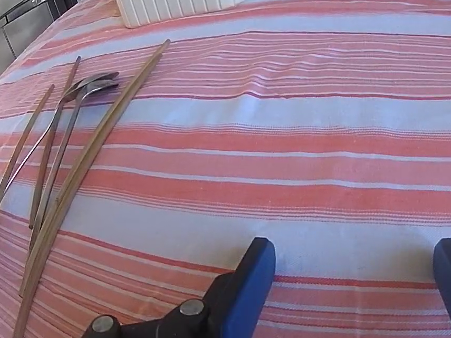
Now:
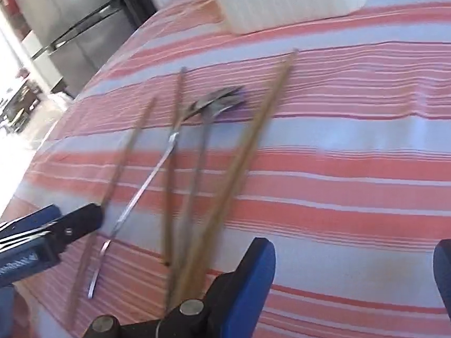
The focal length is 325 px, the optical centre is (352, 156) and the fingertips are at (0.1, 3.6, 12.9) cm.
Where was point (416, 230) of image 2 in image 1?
[225, 195]
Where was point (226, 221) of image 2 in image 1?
[78, 188]
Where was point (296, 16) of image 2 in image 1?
[181, 10]
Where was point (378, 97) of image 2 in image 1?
[222, 79]
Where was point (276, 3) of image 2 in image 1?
out of view
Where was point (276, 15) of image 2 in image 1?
[164, 8]
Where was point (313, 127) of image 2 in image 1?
[160, 107]
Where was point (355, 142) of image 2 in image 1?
[190, 118]
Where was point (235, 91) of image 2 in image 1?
[108, 77]
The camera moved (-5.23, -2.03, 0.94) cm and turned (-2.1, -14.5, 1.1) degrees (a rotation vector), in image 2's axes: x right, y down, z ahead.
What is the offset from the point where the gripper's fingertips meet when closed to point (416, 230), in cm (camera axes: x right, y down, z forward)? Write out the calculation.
Same point in image 1: (225, 195)
Lens distortion: too large to triangulate
Depth by eye ≈ 14.5 cm
Right of the camera ≈ 3.0 cm
Down from the camera ≈ 3.4 cm
From the fingertips = (right, down, depth) − fingertips = (3.0, 3.4, 14.5) − (0.1, 3.6, 12.9) = (2.9, -0.2, 1.6) cm
Between the fingers? no
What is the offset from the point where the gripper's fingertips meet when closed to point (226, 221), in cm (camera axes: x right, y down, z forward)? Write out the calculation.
Same point in image 1: (78, 188)
Lens distortion: too large to triangulate
Depth by eye ≈ 17.0 cm
Right of the camera ≈ -7.1 cm
Down from the camera ≈ 3.6 cm
From the fingertips = (right, down, depth) − fingertips = (-7.1, 3.6, 17.0) − (0.1, 3.6, 12.9) = (-7.2, 0.0, 4.1) cm
Between the fingers? no
